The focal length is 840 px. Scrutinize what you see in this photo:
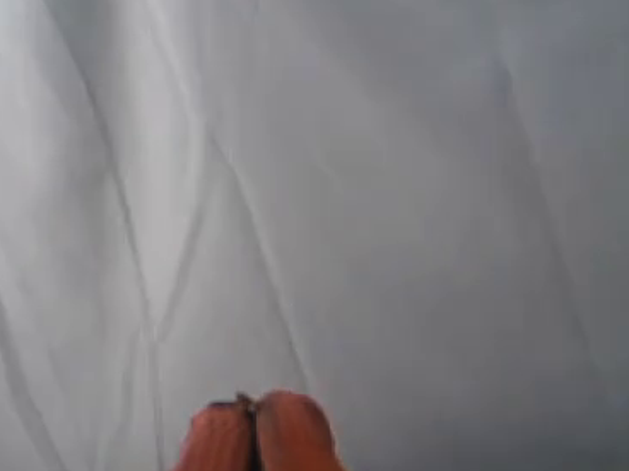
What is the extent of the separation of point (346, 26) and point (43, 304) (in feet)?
1.37

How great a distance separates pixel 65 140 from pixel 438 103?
0.37 metres

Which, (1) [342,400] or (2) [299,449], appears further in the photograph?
(1) [342,400]

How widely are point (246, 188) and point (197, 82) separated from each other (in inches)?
4.35

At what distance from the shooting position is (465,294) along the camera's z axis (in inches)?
30.08

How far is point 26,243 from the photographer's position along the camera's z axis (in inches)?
33.70

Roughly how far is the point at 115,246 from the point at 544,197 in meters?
0.41

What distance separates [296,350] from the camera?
808 mm

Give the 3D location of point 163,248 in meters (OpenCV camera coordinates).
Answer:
(-0.150, 0.013, 0.825)

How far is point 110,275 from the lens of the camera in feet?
2.76

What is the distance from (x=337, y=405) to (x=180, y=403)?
0.16 metres

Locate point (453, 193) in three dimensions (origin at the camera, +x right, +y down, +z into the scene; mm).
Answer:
(122, -37, 753)

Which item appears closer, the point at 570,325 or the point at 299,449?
the point at 299,449

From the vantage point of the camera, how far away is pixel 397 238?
77.0 centimetres

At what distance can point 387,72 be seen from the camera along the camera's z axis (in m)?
0.75

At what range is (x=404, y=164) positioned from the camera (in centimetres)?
75.9

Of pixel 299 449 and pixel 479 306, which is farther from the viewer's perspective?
pixel 479 306

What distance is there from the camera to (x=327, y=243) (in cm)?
78.6

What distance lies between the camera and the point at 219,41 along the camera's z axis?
779 mm

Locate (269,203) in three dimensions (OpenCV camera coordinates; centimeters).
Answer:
(-4.3, -3.0, 79.3)

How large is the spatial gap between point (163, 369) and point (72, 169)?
22.2cm
